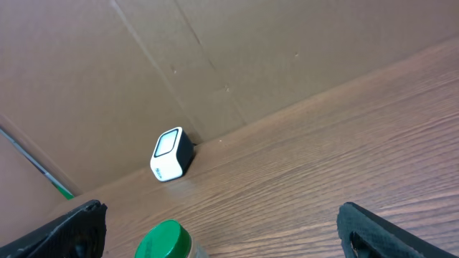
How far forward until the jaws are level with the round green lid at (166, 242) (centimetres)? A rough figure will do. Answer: 12 centimetres
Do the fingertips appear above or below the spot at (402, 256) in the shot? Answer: above
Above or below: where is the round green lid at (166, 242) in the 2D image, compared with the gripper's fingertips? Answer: below
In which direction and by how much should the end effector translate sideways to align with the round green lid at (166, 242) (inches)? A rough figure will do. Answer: 3 inches left
